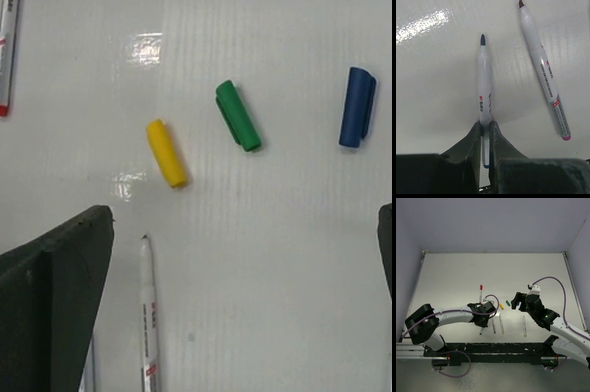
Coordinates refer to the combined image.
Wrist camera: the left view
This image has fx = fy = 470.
In the photo, does the red-capped pen seen at <7, 17> appear to the left of the hand?
Yes.
